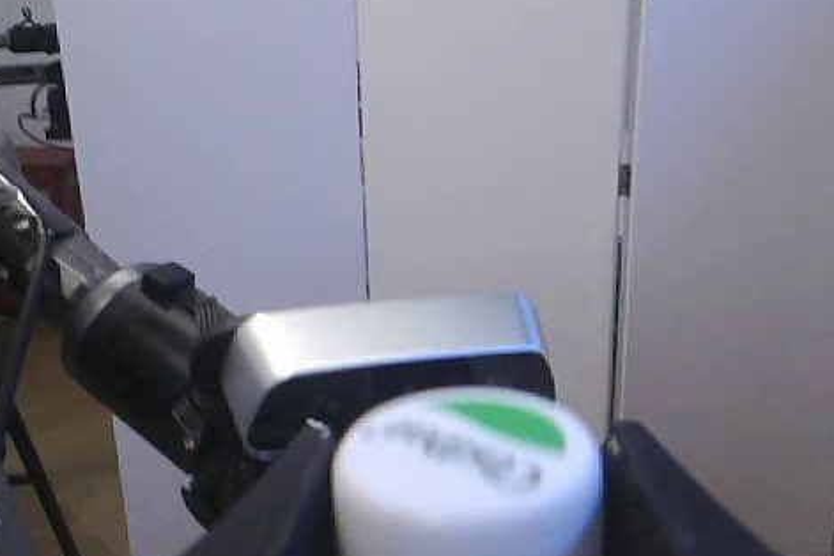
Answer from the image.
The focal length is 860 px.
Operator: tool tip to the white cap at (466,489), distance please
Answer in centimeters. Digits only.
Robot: 2.2
